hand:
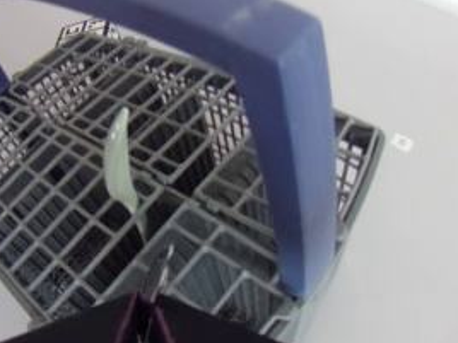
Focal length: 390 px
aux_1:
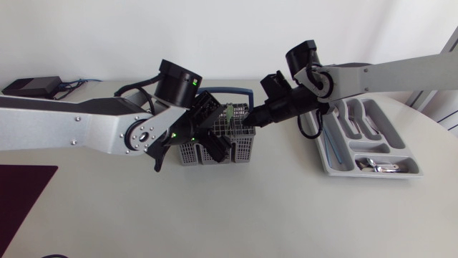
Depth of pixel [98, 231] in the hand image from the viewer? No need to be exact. Approx. 146 mm.
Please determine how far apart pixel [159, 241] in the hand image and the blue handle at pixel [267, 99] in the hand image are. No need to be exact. Approx. 83 mm.
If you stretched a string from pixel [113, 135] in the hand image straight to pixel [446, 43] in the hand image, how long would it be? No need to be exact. Approx. 428 mm.
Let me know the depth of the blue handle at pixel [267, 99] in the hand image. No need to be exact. Approx. 68 mm.
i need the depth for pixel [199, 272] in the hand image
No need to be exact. Approx. 130 mm.
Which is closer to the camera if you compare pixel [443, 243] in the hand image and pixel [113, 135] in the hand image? Pixel [113, 135] in the hand image.
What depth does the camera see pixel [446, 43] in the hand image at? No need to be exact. Approx. 391 mm.
